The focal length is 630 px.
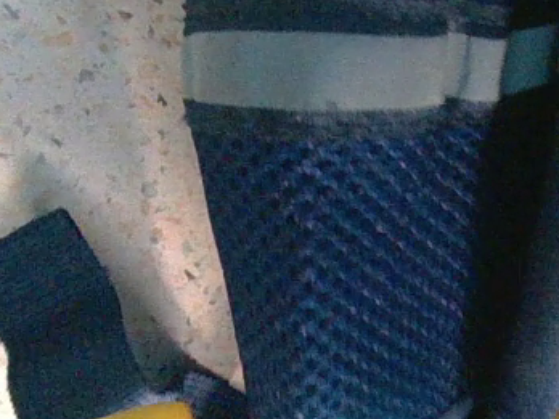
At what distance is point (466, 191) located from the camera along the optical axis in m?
0.095

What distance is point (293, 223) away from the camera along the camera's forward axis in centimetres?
8.8

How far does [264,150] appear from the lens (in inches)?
3.43

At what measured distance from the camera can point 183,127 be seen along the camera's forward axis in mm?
152

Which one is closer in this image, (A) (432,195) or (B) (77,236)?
(A) (432,195)

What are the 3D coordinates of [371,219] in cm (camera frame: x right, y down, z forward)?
(1.3, 0.1, 9.0)

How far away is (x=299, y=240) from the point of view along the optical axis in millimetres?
89

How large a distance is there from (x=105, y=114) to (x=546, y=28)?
0.306ft

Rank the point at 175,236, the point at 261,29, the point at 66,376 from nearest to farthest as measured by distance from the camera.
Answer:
the point at 261,29
the point at 66,376
the point at 175,236

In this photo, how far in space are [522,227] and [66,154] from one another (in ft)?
0.310

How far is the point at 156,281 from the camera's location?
0.510 feet

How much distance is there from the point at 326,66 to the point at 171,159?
0.250ft

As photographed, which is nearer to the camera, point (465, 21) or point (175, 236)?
point (465, 21)

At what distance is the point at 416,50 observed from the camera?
0.084 metres

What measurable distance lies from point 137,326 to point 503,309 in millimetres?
88

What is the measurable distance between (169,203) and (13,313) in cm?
4.1

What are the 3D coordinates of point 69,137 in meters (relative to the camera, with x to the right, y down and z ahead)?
(-0.044, -0.015, 0.139)

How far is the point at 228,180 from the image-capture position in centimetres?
9.2

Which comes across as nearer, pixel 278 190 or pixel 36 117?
pixel 278 190

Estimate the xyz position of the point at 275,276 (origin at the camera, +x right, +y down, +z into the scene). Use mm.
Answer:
(0, 10, 92)

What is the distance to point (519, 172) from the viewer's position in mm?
100

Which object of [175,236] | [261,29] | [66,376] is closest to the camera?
[261,29]

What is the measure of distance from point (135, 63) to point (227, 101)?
0.063 m
